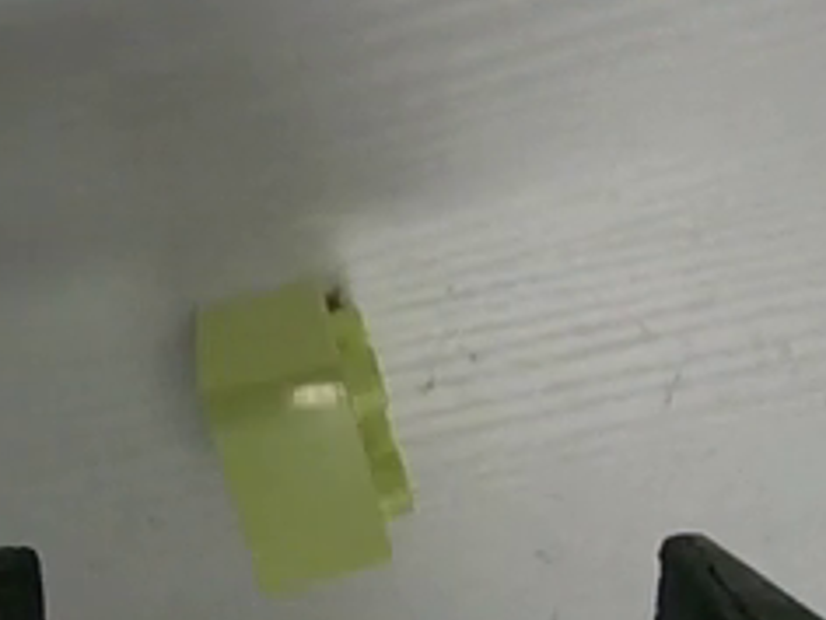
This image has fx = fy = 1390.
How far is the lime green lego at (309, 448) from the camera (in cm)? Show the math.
Physical size ≈ 4.0 cm
Edge pixels: (265, 295), (345, 571)
Size in the image = √((345 - 265)² + (571 - 295)²) = 287 px
Distance = focal length · physical size / size in the image = 1390 · 4.0 / 287 = 19.4 cm
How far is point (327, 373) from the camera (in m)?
0.177
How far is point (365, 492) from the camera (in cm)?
18.3
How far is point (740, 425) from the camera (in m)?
0.226
